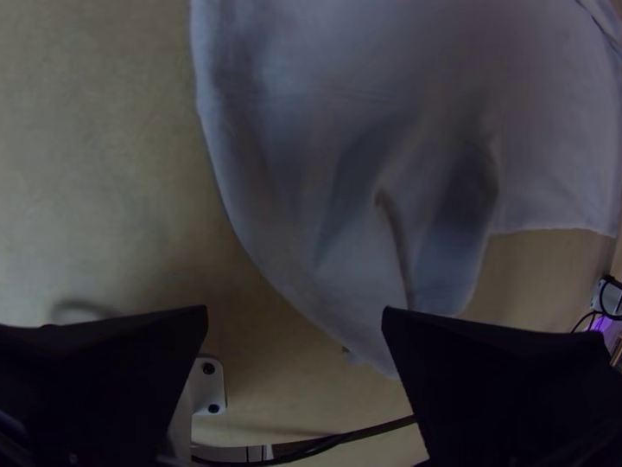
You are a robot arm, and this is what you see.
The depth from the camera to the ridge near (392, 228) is 16.0 centimetres.
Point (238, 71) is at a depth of 11.5 centimetres.
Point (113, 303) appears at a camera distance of 13.0 centimetres.
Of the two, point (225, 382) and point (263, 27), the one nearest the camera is point (263, 27).
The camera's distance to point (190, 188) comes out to 12.7 centimetres.
